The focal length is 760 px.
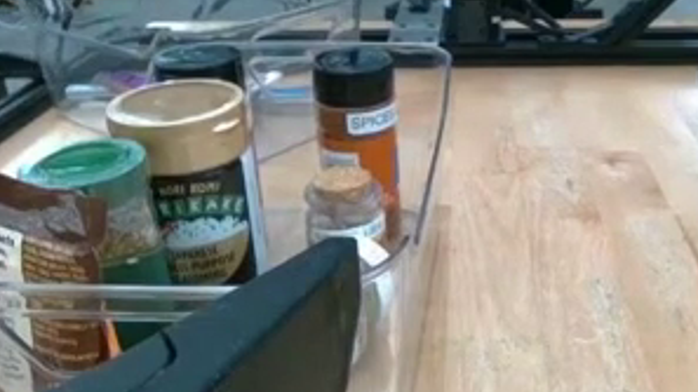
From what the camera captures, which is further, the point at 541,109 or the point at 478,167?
the point at 541,109

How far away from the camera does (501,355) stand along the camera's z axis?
36.0cm

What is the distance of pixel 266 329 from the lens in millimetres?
80

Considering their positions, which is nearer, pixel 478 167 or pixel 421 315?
pixel 421 315

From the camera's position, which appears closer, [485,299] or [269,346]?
[269,346]

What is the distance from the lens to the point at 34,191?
0.27 m

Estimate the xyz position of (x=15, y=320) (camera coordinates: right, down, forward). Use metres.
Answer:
(-0.104, 0.039, 0.272)

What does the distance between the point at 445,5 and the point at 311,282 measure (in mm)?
694

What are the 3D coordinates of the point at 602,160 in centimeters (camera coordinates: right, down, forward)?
(18.2, -2.4, 52.7)

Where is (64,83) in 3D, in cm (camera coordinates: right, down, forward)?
(-22.9, -9.5, 67.3)

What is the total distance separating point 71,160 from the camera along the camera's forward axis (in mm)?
315

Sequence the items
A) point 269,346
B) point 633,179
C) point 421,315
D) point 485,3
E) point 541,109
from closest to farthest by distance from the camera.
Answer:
point 269,346 < point 421,315 < point 633,179 < point 541,109 < point 485,3

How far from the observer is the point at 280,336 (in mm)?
83

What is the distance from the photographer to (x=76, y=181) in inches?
11.78

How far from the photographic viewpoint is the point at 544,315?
0.38 metres

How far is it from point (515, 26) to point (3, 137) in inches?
18.90

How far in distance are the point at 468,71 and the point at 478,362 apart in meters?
0.42

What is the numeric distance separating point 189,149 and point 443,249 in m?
0.17

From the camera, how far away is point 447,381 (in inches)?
13.73

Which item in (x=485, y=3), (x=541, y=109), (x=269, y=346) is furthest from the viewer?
(x=485, y=3)

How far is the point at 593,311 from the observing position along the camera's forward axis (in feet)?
1.24

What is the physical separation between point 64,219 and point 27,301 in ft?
0.09

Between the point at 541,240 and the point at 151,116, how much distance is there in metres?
0.23
